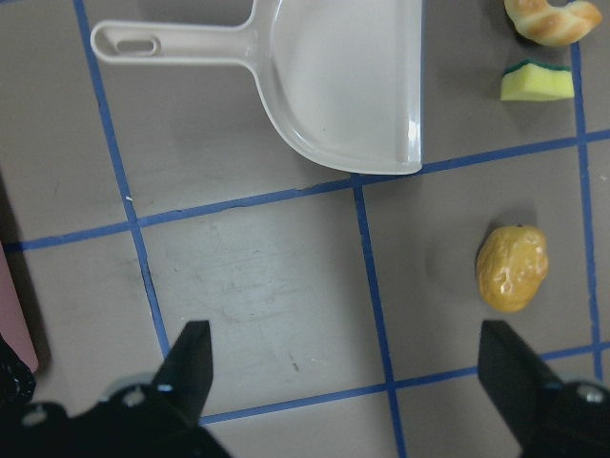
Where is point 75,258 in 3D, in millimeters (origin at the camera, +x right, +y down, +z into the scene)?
(-248, 32, 468)

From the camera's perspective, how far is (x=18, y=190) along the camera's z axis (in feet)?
1.52

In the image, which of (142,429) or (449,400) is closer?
(142,429)

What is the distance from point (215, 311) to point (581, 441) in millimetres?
422

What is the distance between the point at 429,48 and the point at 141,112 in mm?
307

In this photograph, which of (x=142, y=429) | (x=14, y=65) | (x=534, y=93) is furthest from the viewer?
(x=14, y=65)

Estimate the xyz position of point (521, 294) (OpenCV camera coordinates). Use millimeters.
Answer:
(207, 64, 429)

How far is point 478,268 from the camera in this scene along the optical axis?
0.45 m

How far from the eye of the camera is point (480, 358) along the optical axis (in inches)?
5.67

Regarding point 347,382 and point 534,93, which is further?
point 347,382

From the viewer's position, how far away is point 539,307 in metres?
0.48

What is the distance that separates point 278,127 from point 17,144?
0.920 ft

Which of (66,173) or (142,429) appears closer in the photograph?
(142,429)

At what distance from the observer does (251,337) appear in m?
0.48

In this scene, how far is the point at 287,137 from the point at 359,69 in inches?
3.99

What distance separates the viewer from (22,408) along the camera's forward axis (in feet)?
0.31

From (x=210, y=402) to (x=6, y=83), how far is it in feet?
1.31

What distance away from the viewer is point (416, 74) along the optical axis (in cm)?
43.6

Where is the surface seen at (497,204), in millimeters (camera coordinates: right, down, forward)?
(202, -25, 474)

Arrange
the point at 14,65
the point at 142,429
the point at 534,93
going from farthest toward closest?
1. the point at 14,65
2. the point at 534,93
3. the point at 142,429

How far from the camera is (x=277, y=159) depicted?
46.6 centimetres

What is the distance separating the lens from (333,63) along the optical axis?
431 millimetres

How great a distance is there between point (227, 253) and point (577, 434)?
41.1 cm
